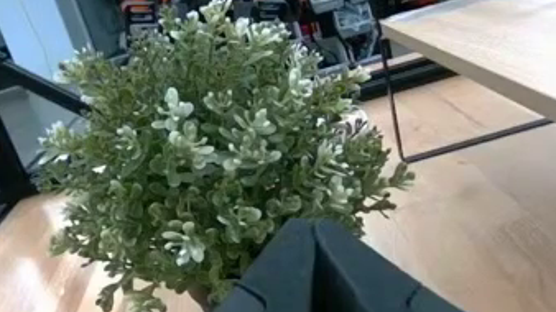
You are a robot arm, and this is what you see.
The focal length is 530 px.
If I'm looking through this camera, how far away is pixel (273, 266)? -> Approx. 8.0 centimeters.
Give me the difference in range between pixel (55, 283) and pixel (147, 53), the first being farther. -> Approx. 26.2 centimeters.
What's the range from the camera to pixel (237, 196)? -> Approx. 24.5 centimeters.
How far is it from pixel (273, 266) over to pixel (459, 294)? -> Approx. 32.2 centimeters.
